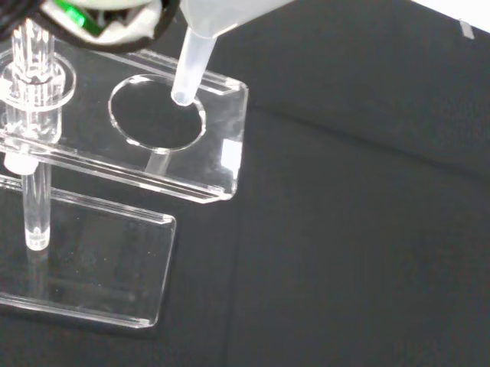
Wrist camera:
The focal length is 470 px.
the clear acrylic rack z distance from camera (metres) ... 0.210
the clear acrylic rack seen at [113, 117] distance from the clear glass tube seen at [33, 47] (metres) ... 0.042
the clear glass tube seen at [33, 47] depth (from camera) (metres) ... 0.191
